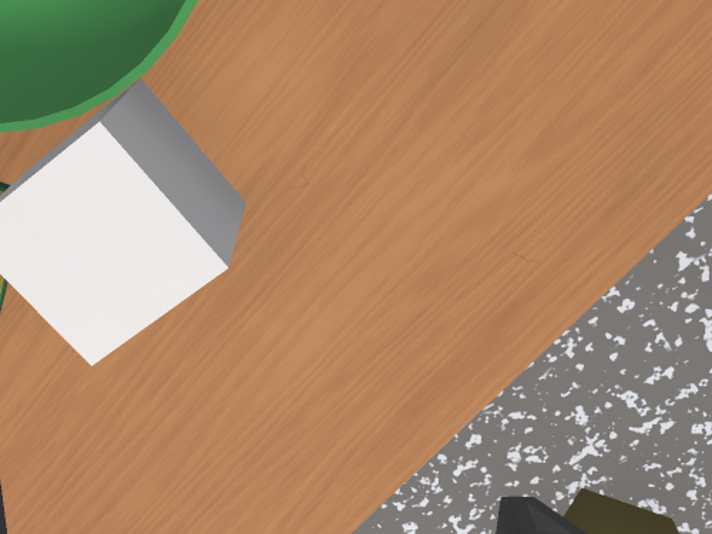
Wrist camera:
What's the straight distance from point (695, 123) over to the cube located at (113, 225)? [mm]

Roughly 190 millimetres in a straight line.

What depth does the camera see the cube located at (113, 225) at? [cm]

24.7 centimetres.

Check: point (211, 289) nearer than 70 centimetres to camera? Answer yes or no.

Yes.

